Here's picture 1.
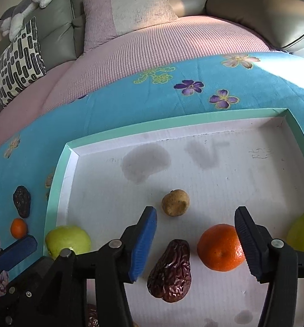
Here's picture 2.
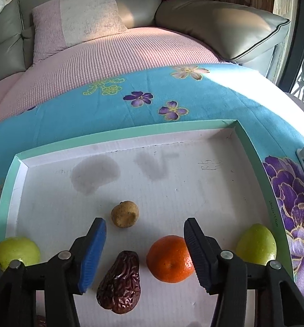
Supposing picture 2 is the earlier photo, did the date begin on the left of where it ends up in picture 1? yes
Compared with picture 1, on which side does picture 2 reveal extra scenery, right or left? right
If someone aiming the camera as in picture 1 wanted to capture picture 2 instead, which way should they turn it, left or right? right
